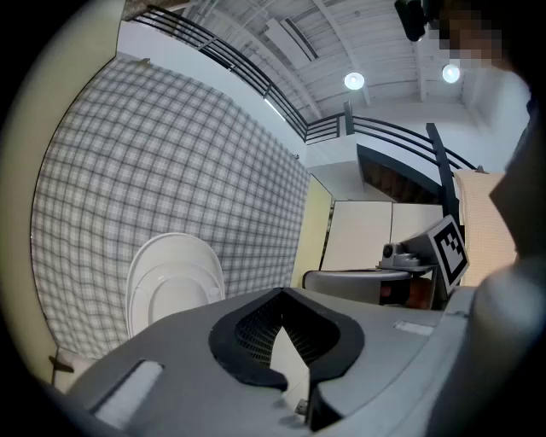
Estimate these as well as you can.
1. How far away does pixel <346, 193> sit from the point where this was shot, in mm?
2931 mm
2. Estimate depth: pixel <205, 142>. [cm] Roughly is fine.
57 cm
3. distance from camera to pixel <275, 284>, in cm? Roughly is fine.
109 cm
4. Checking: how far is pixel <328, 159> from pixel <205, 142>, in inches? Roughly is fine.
88 in
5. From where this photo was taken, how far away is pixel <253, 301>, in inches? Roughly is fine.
3 in
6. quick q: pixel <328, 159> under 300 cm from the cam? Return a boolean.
True
